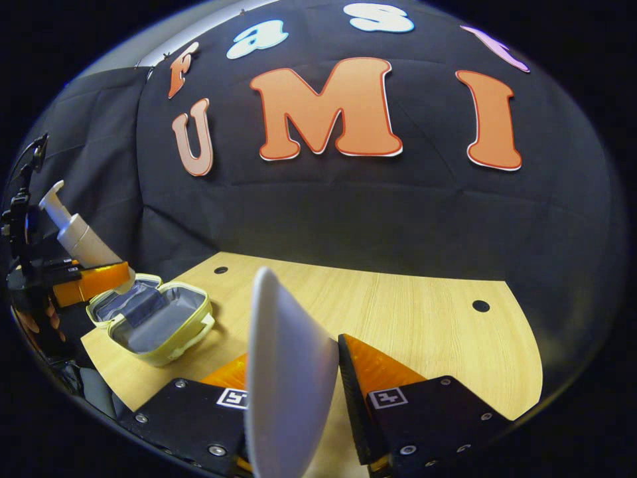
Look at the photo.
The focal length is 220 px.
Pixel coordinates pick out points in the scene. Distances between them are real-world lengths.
distance pixel (x=435, y=370) to pixel (x=152, y=285): 31.9 inches.
pixel (x=245, y=209) distance from viewpoint: 25.5 inches.
depth to pixel (x=184, y=300): 19.7 inches.
